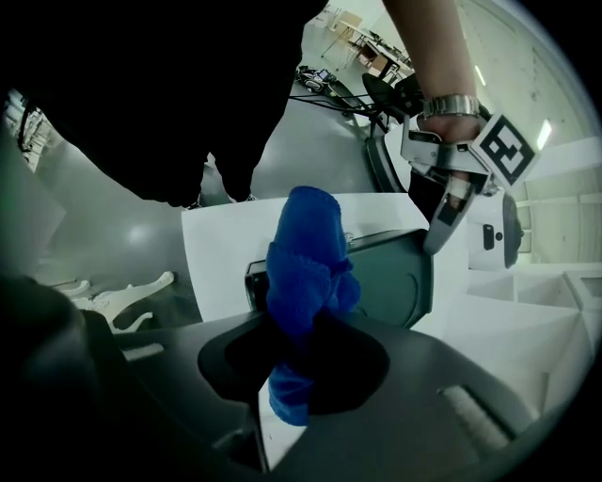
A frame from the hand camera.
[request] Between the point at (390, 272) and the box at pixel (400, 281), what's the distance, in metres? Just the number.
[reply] 0.026
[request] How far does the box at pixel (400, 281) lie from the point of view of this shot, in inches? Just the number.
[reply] 6.1
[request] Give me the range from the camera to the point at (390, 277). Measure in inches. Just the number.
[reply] 5.9
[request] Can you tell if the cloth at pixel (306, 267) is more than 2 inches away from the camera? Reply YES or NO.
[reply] YES.
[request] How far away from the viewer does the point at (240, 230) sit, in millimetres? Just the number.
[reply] 171
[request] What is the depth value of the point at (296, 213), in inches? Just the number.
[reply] 3.4
